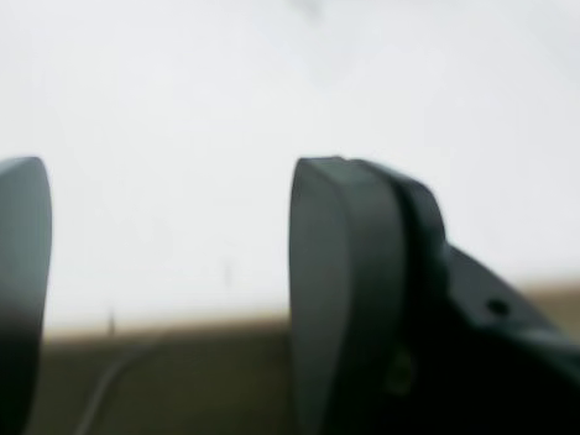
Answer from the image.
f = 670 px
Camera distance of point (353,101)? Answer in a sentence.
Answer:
It's roughly 0.214 meters from the lens.
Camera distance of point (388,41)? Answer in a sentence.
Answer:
It's roughly 0.222 meters from the lens.
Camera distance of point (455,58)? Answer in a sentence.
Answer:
It's roughly 0.221 meters from the lens.
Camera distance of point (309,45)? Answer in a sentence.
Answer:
It's roughly 0.220 meters from the lens.
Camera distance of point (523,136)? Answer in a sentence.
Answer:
It's roughly 0.213 meters from the lens.
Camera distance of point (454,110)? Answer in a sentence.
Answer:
It's roughly 0.215 meters from the lens.
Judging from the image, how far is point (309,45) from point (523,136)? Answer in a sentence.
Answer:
They're about 0.070 meters apart.
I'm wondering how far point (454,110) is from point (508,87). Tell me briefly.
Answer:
Close to 0.018 meters.
